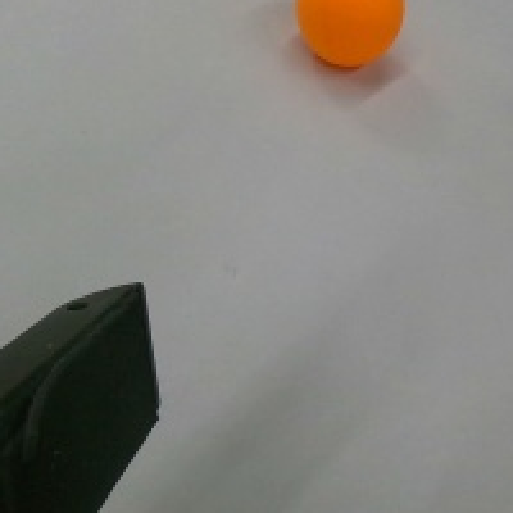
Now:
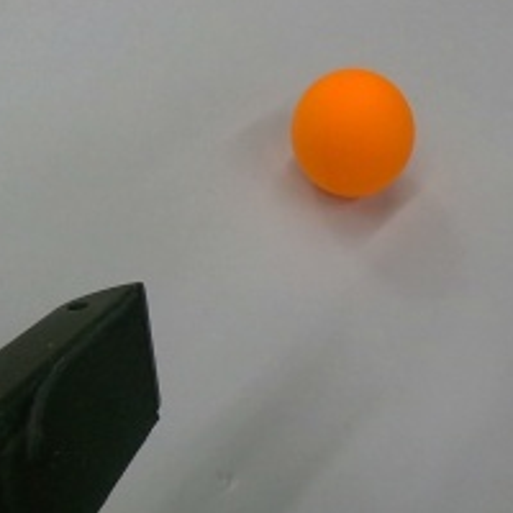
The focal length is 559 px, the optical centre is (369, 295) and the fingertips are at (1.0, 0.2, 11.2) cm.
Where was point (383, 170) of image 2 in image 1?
[378, 36]
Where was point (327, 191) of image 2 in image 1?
[327, 61]
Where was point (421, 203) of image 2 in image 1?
[412, 81]
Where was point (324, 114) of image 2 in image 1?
out of view
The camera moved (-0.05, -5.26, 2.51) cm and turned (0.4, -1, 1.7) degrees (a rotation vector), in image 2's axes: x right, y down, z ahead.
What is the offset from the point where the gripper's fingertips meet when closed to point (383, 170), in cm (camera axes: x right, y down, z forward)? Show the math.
In image 1: (378, 36)
Lens distortion: small
With the camera's turn undone = (378, 36) rotated by (-0.4, 1, -1.7) degrees = (380, 40)
Disparity in y = 40 - 170 = -130 px
Pixels from centre = 40 - 295 = -255 px
Depth = (focal length * move down - pixels from centre * move ahead) / disparity = (559 * (-5.26) - (-255) * 2.51) / (-130) = (-2940.34 - (-640.05)) / (-130) = -2300.29 / (-130) = 17.7 cm
Right of the camera = (x - centre x) * depth / focal length = (383 - 369) * 17.7 / 559 = 0.4 cm
Down from the camera = (y - centre y) * depth / focal length = (170 - 295) * 17.7 / 559 = -4.0 cm
Offset = (right, down, depth) - fingertips = (0.4, -4.0, 17.7) - (1.0, 0.2, 11.2) = (-0.6, -4.2, 6.5) cm
If I closed now, would that point be between the fingertips? no
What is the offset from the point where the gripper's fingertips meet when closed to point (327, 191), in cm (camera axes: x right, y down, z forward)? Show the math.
In image 1: (327, 61)
Lens distortion: small
With the camera's turn undone = (327, 61) rotated by (-0.4, 1, -1.7) degrees = (330, 67)
Disparity in y = 67 - 191 = -124 px
Pixels from centre = 67 - 295 = -228 px
Depth = (focal length * move down - pixels from centre * move ahead) / disparity = (559 * (-5.26) - (-228) * 2.51) / (-124) = (-2940.34 - (-572.28)) / (-124) = -2368.06 / (-124) = 19.1 cm
Right of the camera = (x - centre x) * depth / focal length = (327 - 369) * 19.1 / 559 = -1.4 cm
Down from the camera = (y - centre y) * depth / focal length = (191 - 295) * 19.1 / 559 = -3.6 cm
Offset = (right, down, depth) - fingertips = (-1.4, -3.6, 19.1) - (1.0, 0.2, 11.2) = (-2.4, -3.8, 7.9) cm
If I closed now, would that point be between the fingertips? no
